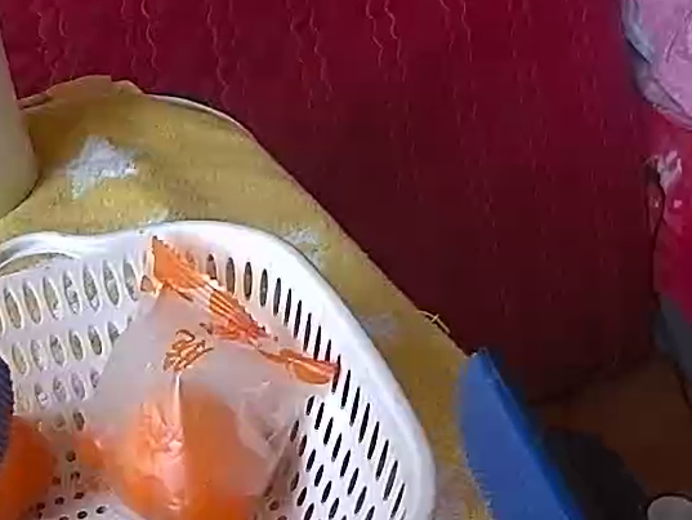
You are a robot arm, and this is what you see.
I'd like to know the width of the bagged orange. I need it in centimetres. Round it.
~6 centimeters

